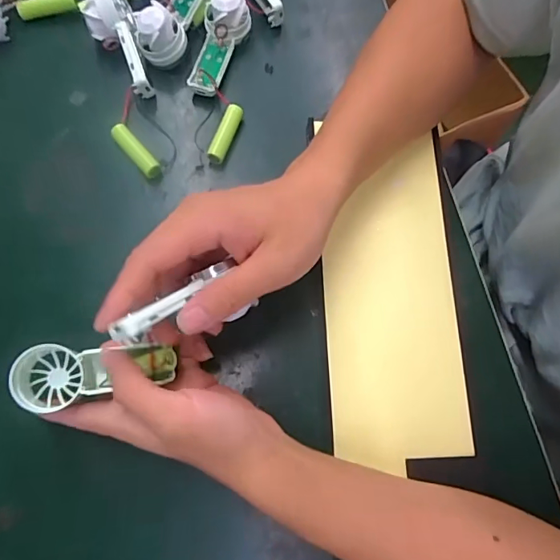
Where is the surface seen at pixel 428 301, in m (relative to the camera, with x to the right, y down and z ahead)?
(0.124, 0.019, 0.382)

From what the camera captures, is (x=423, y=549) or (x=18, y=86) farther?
(x=18, y=86)

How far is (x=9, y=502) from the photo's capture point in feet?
0.989

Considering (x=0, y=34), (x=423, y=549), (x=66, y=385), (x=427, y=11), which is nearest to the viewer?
(x=423, y=549)

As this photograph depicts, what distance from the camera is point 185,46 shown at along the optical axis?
405mm

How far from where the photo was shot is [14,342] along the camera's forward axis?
33.8 centimetres

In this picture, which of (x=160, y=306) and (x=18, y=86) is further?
(x=18, y=86)

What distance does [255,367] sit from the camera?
33.4cm

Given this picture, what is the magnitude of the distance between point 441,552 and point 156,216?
309 millimetres

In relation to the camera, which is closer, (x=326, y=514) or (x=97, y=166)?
(x=326, y=514)

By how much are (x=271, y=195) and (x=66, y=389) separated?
0.184 m

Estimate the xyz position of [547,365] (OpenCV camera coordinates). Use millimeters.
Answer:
(219, 70, 370)

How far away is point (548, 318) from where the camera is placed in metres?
0.360

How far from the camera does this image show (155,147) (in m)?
0.390

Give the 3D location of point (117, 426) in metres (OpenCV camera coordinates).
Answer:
(-0.097, 0.088, 0.269)

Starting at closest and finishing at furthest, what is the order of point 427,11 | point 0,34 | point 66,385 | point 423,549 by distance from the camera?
point 423,549
point 66,385
point 427,11
point 0,34

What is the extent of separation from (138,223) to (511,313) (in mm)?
331

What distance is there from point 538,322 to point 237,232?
0.268 m

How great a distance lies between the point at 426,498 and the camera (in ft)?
0.901

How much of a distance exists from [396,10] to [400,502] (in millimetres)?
350

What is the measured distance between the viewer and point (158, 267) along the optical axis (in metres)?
0.254

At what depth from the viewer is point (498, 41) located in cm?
33.1

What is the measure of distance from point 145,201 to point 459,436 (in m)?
0.306
